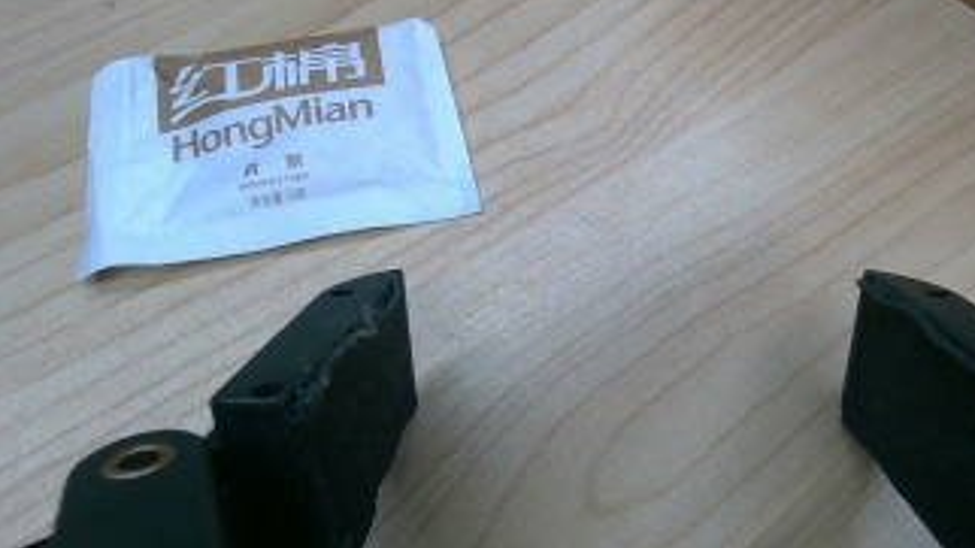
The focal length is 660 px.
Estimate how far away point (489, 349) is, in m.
0.106
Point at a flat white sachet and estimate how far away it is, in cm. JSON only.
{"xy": [271, 134], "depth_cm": 11.9}
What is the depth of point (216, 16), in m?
0.138
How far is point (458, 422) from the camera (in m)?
0.101
